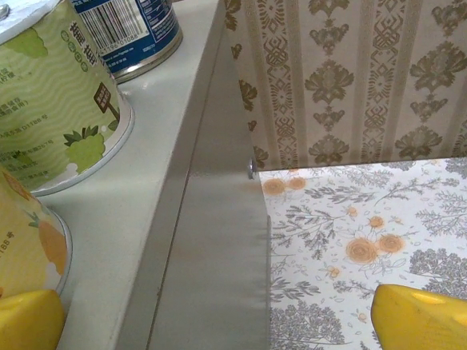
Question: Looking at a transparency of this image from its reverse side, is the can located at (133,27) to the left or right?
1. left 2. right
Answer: 2

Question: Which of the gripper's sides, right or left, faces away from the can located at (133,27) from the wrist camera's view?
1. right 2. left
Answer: 1

